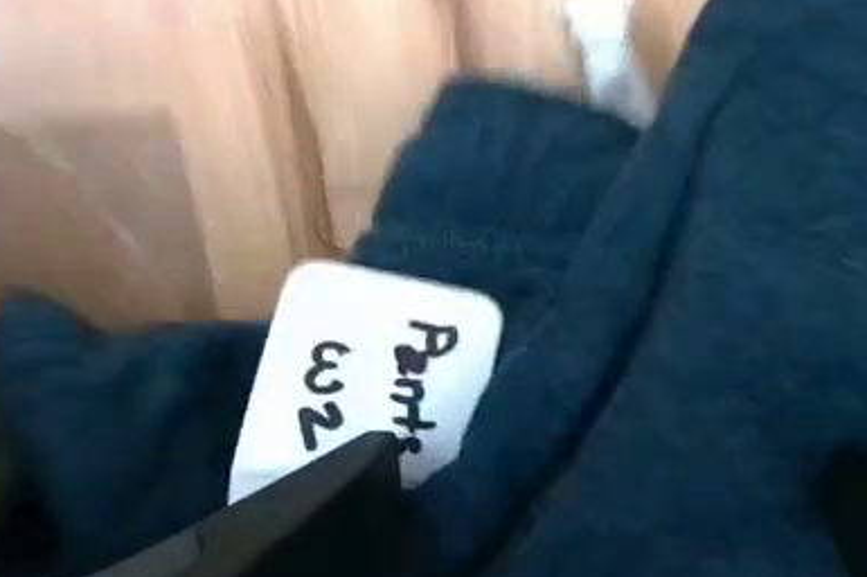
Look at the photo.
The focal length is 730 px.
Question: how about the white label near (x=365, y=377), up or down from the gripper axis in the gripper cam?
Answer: Up, in the camera frame.

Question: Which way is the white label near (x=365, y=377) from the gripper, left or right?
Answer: Left, that's it.

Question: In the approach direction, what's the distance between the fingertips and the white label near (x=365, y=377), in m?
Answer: 0.007 m in the pointing direction.

